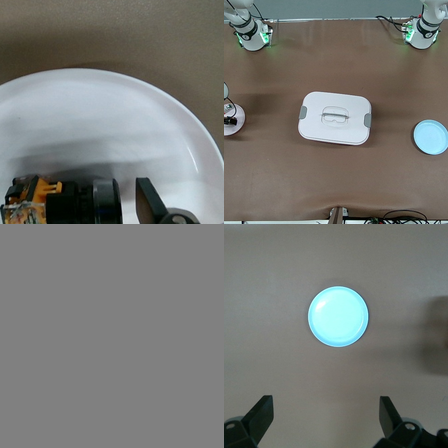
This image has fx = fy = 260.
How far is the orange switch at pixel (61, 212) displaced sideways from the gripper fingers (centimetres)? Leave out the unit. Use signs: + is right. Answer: 0.3
